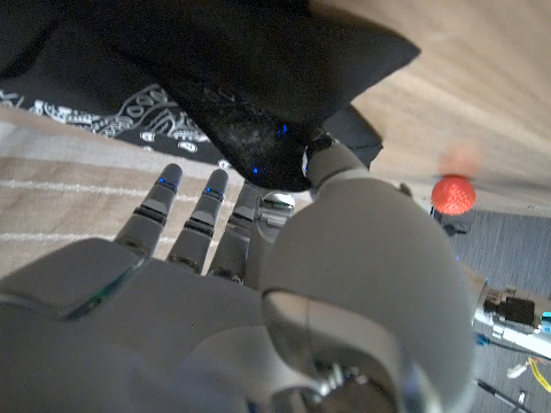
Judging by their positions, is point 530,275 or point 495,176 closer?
point 495,176

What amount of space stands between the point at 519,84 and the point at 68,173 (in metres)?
0.726

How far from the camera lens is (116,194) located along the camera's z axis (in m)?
0.597

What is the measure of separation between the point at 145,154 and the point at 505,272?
2162mm

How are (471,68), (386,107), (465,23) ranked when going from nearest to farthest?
(465,23) < (471,68) < (386,107)

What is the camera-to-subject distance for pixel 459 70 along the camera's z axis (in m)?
0.107

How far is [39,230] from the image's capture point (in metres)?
0.535

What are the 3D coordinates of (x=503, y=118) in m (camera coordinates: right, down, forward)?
(0.118, -0.042, 0.146)

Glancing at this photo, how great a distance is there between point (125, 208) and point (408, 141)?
62.3 cm

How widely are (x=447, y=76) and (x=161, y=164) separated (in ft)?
2.101

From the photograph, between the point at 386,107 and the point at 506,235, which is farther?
the point at 506,235

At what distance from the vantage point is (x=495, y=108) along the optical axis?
0.135m

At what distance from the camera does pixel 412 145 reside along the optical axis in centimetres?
22.2

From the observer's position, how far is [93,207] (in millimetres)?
578

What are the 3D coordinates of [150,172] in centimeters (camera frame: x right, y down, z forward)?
(-31.9, -7.9, 62.8)

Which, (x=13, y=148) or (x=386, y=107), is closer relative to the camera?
(x=386, y=107)

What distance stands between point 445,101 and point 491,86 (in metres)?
0.019

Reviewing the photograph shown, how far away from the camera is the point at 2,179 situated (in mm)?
504

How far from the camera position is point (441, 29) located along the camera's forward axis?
8.6 cm

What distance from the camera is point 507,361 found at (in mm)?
1679

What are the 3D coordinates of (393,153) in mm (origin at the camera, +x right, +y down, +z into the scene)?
(110, -46, 255)

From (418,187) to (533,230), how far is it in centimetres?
171.1

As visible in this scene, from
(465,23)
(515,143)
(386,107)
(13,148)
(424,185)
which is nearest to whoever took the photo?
(465,23)
